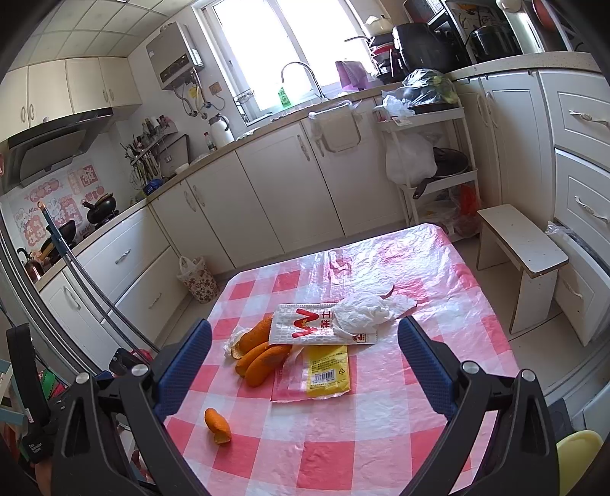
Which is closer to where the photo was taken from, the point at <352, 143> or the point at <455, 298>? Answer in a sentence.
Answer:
The point at <455, 298> is nearer the lens.
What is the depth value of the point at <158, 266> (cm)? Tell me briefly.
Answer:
Depth: 128.5 centimeters.
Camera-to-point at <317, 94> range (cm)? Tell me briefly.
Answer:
Looks like 125.0 centimeters.
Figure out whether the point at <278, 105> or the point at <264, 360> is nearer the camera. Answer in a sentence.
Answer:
The point at <264, 360> is nearer the lens.
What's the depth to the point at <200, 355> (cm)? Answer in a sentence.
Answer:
The depth is 9.1 centimeters.
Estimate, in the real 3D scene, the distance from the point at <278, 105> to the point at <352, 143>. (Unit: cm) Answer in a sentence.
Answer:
My estimate is 89.9 centimeters.
